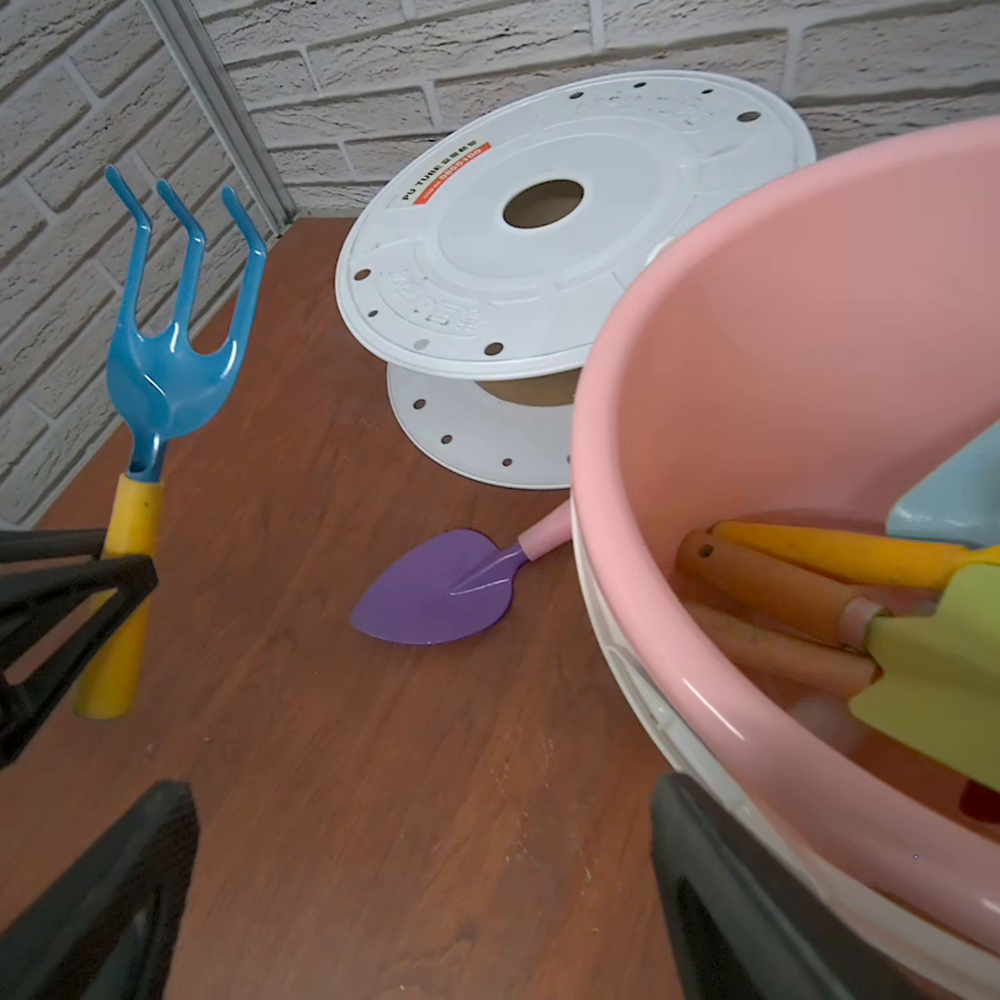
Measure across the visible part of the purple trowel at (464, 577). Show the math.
Actual size ≈ 6.5 cm
Edge pixels: (451, 531), (480, 630)
Size in the image = √((480 − 451)² + (630 − 531)²) = 103 px
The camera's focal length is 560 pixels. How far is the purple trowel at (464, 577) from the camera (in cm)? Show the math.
Depth = focal length × actual size ÷ size in the image = 560 × 6.5 ÷ 103 = 35.3 cm
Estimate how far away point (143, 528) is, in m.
0.256
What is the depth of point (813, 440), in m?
0.254
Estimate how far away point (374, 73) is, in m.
0.582
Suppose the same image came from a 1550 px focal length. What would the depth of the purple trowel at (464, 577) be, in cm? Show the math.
Depth = focal length × actual size ÷ size in the image = 1550 × 6.5 ÷ 103 = 97.8 cm
